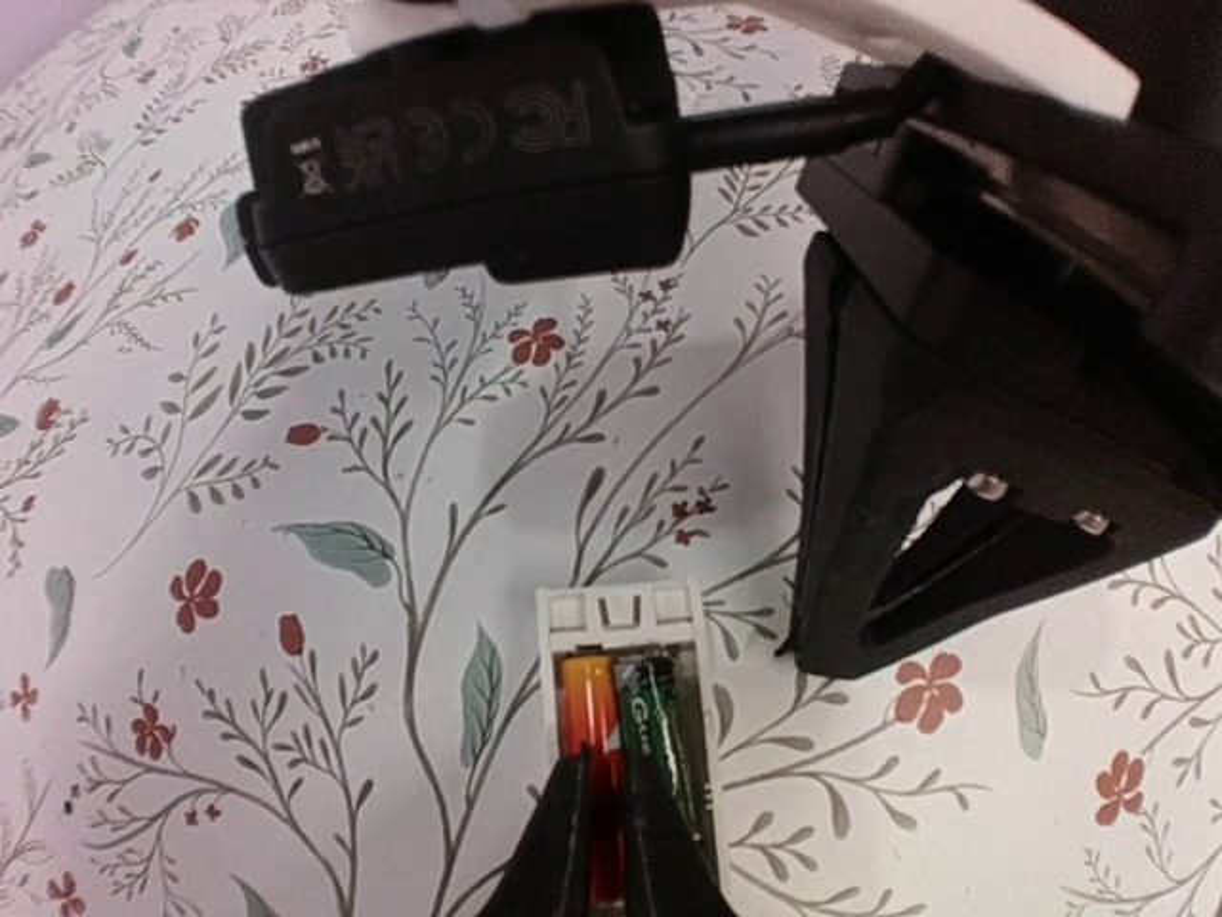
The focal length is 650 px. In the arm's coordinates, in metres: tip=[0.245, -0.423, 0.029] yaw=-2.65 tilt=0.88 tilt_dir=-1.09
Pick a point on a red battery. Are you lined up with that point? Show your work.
Red battery: at (592, 698)
Where the gripper would land, going straight down: (607, 777)
Offset right in the image ≈ -0.002 m
Offset up in the image ≈ 0.013 m
Image right, in the arm's axes = (cos(yaw), sin(yaw)) = (cos(-2.65), sin(-2.65)) = (-0.882, -0.472)
Image up, in the arm's axes = (-sin(yaw), cos(yaw)) = (0.472, -0.882)
Move = offset right * image right + offset up * image up = -0.002 * (-0.882, -0.472) + 0.013 * (0.472, -0.882) = (0.008, -0.011) m
Goal = tip + move = (0.245, -0.423) + (0.008, -0.011) = (0.253, -0.434) m
Distance to move = sqrt(0.008^2 + (-0.011)^2) = 0.014 m
Lined up (within 0.02 m)? 0.014 < 0.02, so yes
